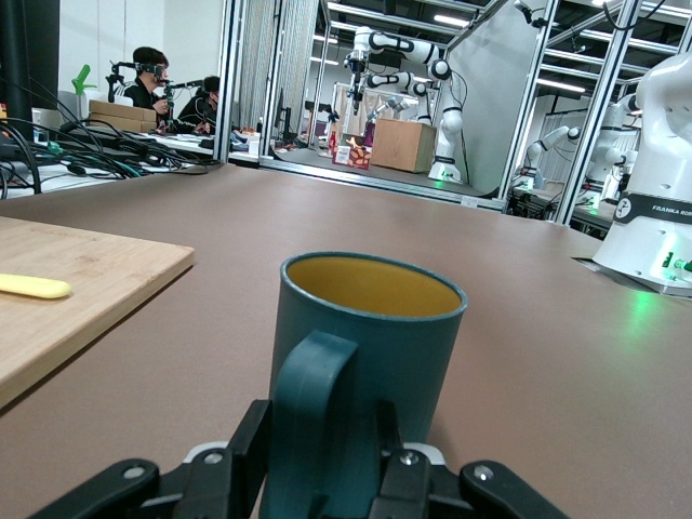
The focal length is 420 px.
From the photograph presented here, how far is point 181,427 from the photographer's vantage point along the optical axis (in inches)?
8.17

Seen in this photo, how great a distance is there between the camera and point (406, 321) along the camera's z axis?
0.463 ft

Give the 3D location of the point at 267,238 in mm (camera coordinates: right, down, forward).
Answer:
(-116, -36, 595)

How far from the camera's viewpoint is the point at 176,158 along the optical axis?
1230 millimetres

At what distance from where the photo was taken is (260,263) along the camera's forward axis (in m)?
0.480

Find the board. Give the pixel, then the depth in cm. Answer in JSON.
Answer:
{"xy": [97, 270], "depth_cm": 33.5}

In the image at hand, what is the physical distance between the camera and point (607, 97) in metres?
1.272

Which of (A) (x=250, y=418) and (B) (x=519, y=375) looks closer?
(A) (x=250, y=418)

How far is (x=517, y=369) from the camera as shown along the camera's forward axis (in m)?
0.332

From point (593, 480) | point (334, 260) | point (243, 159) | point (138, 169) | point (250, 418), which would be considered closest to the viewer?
point (250, 418)

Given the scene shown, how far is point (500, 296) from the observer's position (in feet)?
1.690

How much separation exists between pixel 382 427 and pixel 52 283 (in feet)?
0.854

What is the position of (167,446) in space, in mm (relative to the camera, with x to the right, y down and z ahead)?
(-85, 85, 195)

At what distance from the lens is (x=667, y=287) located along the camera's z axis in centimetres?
69.4

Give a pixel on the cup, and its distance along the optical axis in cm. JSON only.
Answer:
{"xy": [373, 357], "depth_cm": 14.2}

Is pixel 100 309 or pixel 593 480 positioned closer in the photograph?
pixel 593 480

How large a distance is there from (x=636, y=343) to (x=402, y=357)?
414 millimetres

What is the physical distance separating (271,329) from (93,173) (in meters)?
0.724

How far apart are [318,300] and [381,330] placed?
24 millimetres
